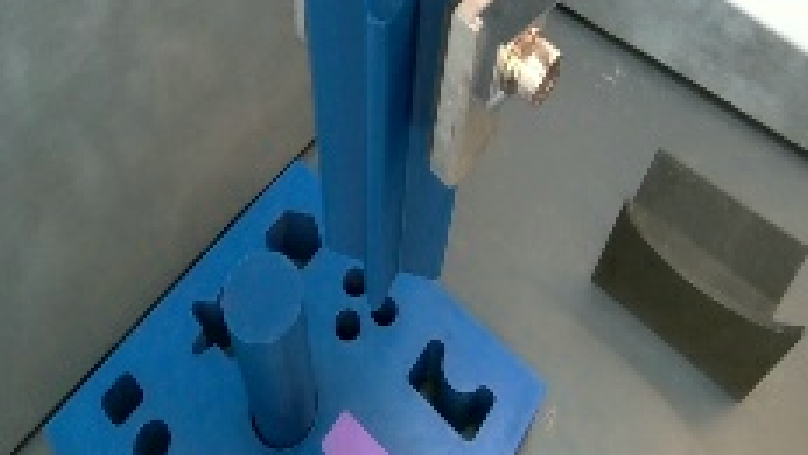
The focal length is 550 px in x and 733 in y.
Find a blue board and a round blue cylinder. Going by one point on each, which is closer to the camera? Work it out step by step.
Blue board: pixel (162, 428), depth ≈ 35.2 cm
Round blue cylinder: pixel (264, 306), depth ≈ 26.9 cm
Compare the depths: 26.9 < 35.2
Closer: round blue cylinder
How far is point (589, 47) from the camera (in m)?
0.592
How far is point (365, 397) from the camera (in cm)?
35.1
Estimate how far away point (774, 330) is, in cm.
35.2
